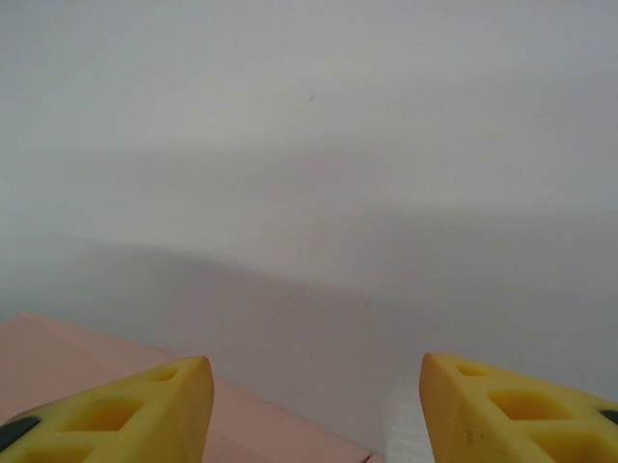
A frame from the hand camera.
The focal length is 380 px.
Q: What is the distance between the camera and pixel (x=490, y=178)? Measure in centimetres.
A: 22.4 centimetres.
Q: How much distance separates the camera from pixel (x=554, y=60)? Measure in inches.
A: 9.6 inches.
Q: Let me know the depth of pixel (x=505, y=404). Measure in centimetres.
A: 7.1 centimetres.
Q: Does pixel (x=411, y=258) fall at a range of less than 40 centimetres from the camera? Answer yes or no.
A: Yes.
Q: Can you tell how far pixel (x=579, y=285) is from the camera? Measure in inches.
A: 7.5 inches.
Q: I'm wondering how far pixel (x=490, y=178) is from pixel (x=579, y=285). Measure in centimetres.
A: 7.4 centimetres.
